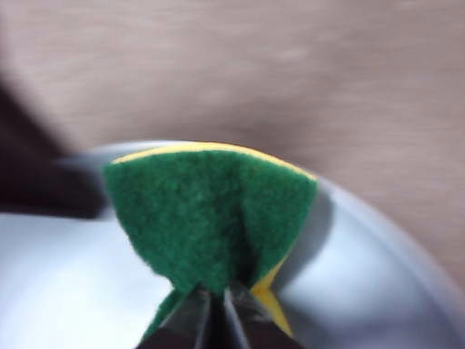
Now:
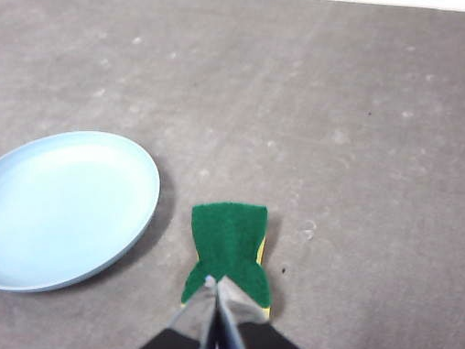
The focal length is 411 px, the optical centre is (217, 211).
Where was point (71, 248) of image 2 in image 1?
hidden
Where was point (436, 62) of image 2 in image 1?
out of view
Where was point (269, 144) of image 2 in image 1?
out of view
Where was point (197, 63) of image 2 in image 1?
[463, 21]
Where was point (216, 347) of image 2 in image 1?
on the gripper
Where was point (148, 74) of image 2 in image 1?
[381, 28]
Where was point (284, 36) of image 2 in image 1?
out of view
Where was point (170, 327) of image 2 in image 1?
on the gripper
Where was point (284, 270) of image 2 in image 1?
out of view
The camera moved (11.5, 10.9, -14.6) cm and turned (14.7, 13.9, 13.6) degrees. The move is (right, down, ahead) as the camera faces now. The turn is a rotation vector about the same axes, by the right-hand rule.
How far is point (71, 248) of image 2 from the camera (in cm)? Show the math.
In image 1: hidden, so can't triangulate
Depth ~ 38.1 cm
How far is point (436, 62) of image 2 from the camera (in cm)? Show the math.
In image 1: out of view, so can't triangulate
Depth ~ 53.6 cm
